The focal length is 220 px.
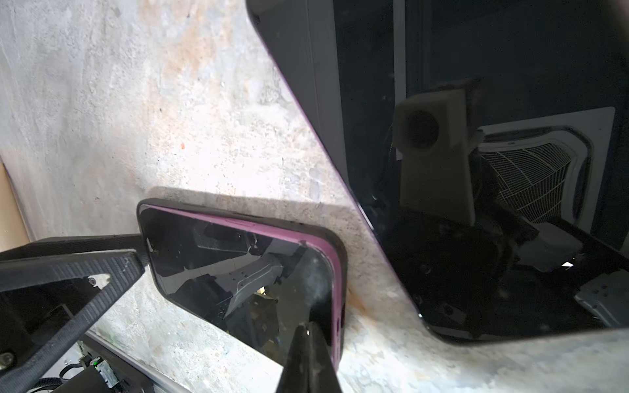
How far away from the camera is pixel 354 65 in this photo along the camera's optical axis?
7.0cm

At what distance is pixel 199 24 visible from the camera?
0.105m

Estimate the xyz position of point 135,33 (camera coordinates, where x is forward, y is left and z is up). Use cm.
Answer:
(12.6, 9.6, 9.6)

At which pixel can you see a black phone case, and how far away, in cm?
(343, 254), 9.6 cm

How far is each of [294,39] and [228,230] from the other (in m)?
0.082

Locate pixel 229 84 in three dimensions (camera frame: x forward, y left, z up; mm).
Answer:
(106, 35, 57)

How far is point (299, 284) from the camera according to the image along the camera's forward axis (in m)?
0.099

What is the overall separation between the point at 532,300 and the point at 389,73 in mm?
77

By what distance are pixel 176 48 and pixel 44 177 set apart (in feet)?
0.926

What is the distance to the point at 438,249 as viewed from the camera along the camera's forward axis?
0.241ft

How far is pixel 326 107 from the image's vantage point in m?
0.078

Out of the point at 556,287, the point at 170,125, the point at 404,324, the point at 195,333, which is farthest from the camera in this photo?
the point at 195,333

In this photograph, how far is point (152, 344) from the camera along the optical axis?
0.771 ft

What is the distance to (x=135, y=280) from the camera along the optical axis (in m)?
0.132

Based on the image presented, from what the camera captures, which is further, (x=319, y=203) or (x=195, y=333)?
(x=195, y=333)

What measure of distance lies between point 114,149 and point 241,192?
0.421ft

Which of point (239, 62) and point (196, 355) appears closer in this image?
point (239, 62)

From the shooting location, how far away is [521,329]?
2.70 inches
